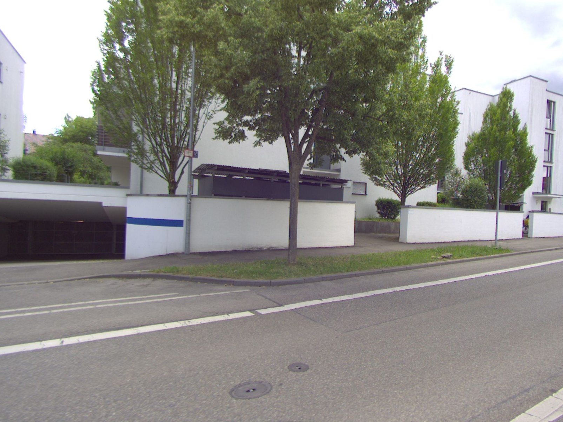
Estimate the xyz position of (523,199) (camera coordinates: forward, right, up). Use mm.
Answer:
(29866, 21415, 976)

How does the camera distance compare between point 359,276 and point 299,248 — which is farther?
point 299,248

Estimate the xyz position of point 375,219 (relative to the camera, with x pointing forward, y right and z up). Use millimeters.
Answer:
(19407, 5335, -453)

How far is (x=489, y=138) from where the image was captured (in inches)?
936

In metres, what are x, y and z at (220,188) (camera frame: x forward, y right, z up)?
(11.14, -1.95, 0.69)

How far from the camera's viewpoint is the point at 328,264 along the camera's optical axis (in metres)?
8.85

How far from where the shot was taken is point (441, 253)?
442 inches

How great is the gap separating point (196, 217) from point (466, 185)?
19.7 m

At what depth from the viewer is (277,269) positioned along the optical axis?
8.02m

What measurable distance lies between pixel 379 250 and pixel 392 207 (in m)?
8.84

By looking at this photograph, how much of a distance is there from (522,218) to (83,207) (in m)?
29.2

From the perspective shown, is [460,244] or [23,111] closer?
[460,244]

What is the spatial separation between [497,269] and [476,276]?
1624 millimetres

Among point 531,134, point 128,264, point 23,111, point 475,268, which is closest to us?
point 128,264

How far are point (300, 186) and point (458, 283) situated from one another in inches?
264

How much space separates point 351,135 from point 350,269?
12.2 feet

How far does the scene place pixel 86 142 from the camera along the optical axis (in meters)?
43.2

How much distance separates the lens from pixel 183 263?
8875 mm

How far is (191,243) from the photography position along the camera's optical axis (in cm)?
1039

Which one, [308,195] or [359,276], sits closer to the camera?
[359,276]

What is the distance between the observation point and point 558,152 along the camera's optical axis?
31.7 m

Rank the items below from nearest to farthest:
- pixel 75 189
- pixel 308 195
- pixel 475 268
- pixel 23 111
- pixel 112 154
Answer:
pixel 475 268 → pixel 308 195 → pixel 75 189 → pixel 112 154 → pixel 23 111

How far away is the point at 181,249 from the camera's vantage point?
33.5ft
